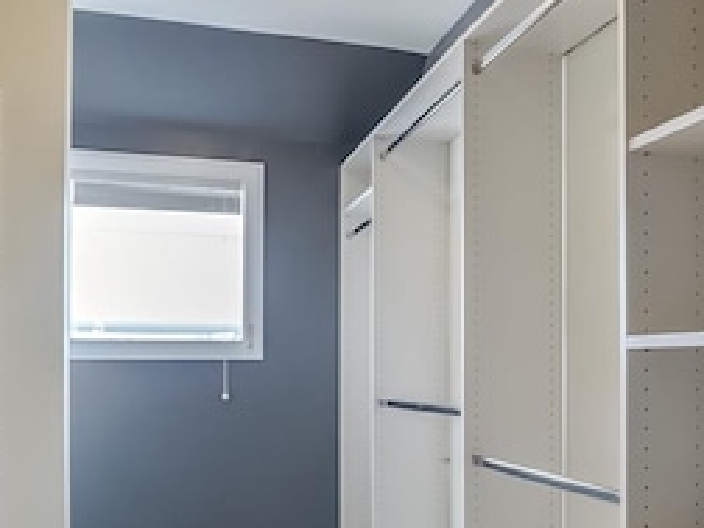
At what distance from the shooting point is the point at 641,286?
1.53m

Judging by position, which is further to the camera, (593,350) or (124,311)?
(124,311)

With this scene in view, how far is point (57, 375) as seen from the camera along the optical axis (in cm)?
322

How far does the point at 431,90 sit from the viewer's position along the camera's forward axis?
9.69 ft

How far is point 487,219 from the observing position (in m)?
2.54

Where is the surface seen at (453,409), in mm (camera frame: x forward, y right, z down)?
(2653, 332, 470)

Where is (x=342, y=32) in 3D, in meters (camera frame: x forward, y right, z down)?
(3.82, -0.01, -0.96)

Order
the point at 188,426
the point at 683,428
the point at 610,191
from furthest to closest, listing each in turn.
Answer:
the point at 188,426, the point at 610,191, the point at 683,428

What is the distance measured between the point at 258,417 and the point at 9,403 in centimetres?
119

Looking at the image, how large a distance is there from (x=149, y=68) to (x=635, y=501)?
120 inches

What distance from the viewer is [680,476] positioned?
1502mm

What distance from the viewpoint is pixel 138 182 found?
4155mm

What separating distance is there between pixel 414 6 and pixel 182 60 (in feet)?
3.38

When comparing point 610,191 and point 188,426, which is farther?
point 188,426

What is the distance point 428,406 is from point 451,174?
1.11 m

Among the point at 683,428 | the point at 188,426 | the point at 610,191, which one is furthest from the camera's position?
the point at 188,426

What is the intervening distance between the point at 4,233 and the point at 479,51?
1806mm

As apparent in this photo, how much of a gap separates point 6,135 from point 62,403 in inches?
37.9

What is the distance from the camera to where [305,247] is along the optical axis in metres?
4.24

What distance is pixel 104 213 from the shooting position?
13.5ft

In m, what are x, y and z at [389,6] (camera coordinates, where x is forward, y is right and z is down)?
(3.55, 0.18, -1.00)

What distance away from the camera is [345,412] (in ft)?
13.5

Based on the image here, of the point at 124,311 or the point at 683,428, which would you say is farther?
the point at 124,311
